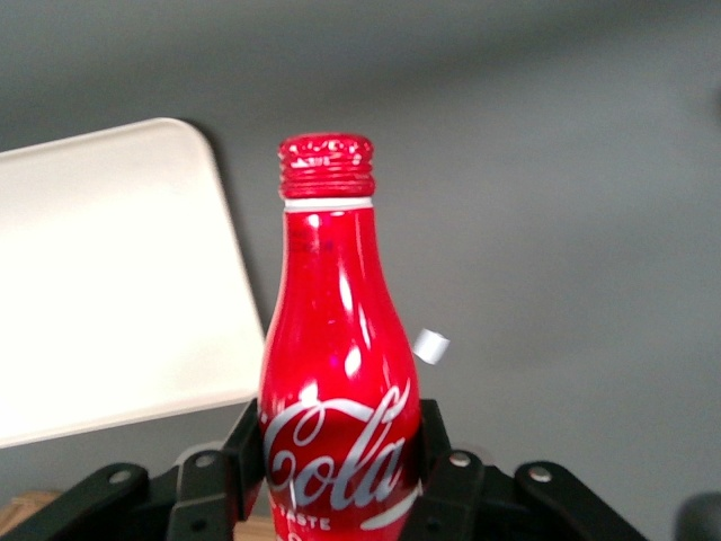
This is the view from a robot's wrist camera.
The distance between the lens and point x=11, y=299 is 40.1 cm.
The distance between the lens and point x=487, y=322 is 41.6 cm.
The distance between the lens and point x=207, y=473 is 10.1 cm.
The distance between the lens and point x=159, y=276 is 39.8 cm.
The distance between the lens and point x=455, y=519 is 7.7 cm.
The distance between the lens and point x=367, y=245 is 12.2 cm.
